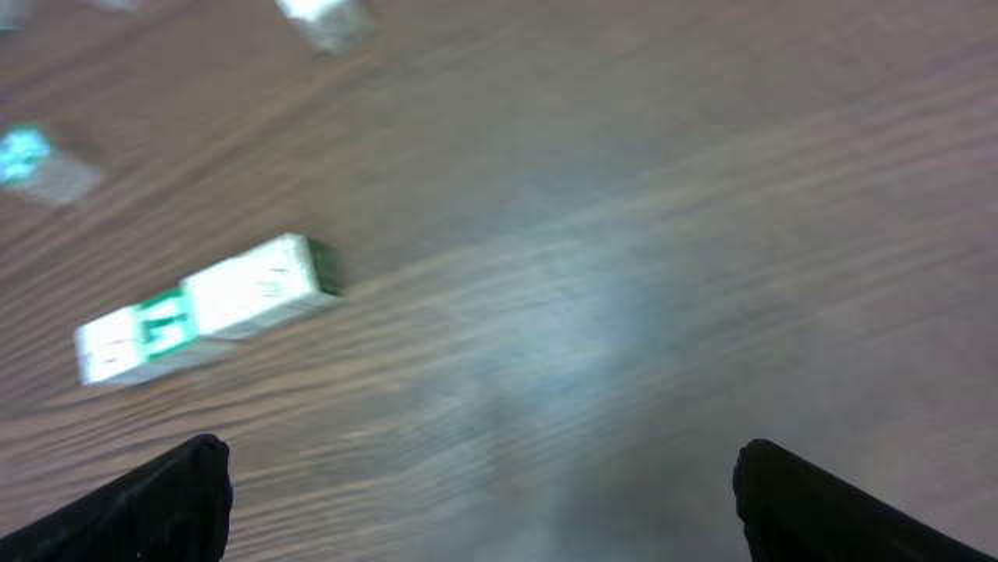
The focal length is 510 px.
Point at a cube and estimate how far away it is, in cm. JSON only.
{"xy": [275, 283], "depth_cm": 22.8}
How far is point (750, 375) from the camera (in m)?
0.21
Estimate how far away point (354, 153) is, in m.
0.27
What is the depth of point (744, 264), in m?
0.22
